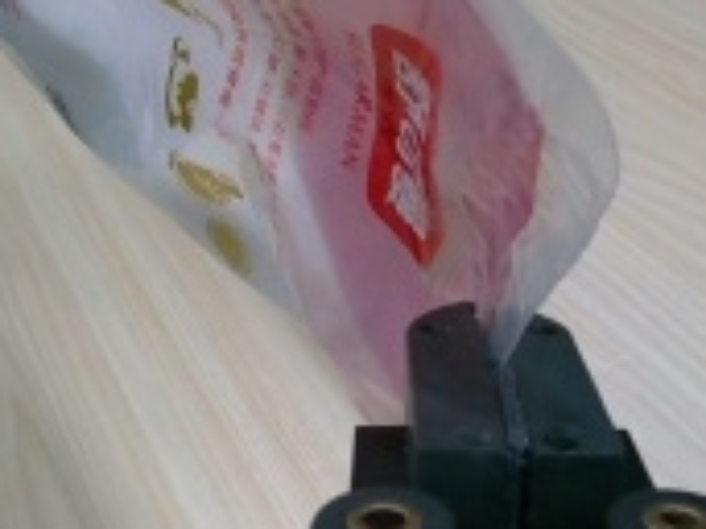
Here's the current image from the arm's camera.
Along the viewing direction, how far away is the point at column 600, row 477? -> 7.7 cm
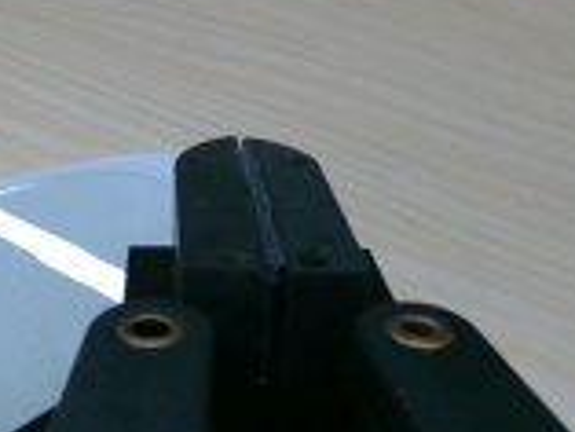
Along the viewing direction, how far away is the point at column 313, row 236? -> 8.9 cm
